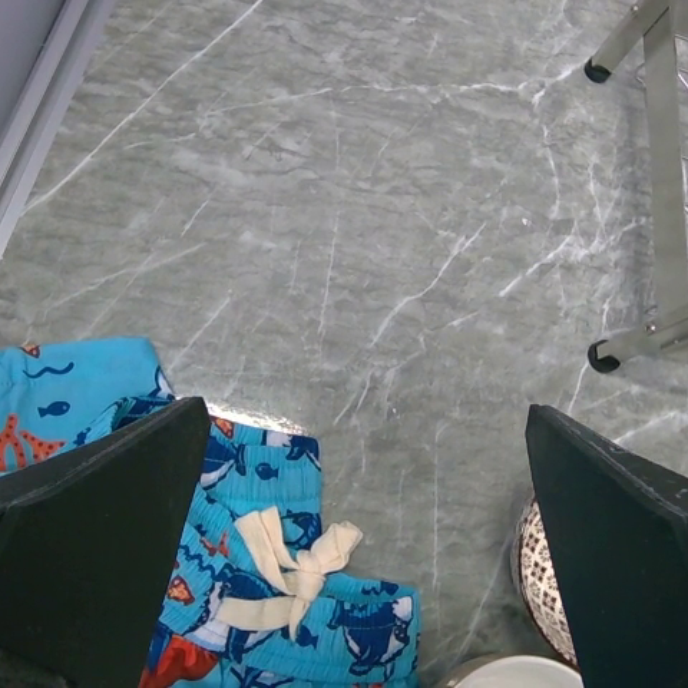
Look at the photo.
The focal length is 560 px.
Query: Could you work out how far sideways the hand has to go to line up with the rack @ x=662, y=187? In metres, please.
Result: right: 0.192
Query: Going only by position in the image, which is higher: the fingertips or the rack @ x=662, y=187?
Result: the rack @ x=662, y=187
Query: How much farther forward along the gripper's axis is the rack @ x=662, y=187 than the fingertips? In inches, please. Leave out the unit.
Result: 9.9
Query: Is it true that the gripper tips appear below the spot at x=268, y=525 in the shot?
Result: no
